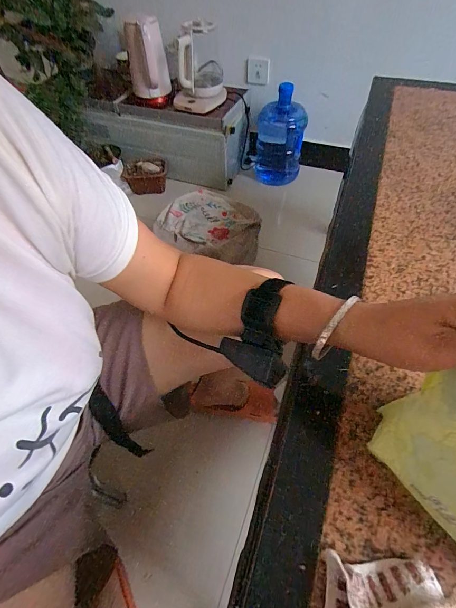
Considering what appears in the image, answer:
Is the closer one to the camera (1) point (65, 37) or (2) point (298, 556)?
(2) point (298, 556)

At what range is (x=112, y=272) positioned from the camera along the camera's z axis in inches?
11.91

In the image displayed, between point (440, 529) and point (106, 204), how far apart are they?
1.294 feet

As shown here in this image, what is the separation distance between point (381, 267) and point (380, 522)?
30.4 cm

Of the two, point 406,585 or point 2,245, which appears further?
point 406,585

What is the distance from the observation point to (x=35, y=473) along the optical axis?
0.280 metres

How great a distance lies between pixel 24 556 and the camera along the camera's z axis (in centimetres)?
36.7

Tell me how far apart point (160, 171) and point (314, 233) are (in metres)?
0.724

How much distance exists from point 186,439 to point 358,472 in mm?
581

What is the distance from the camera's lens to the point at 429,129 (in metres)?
0.641

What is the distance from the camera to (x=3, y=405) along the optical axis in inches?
9.08

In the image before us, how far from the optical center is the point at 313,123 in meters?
1.402

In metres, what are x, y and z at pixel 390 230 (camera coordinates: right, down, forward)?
(0.249, -0.112, 0.483)

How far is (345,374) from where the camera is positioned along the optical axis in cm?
34.9

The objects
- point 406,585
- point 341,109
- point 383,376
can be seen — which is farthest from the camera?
point 341,109

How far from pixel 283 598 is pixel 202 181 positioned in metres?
1.465

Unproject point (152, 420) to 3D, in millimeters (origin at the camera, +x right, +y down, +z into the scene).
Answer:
(-146, 226, 606)

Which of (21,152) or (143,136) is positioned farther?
(143,136)

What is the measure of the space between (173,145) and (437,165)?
3.563ft

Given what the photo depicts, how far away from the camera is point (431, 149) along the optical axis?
1.997 ft

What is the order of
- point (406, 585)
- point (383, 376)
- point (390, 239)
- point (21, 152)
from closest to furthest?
point (21, 152)
point (406, 585)
point (383, 376)
point (390, 239)

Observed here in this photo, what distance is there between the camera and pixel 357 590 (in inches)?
9.01

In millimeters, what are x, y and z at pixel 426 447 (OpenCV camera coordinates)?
(148, 108, 237)
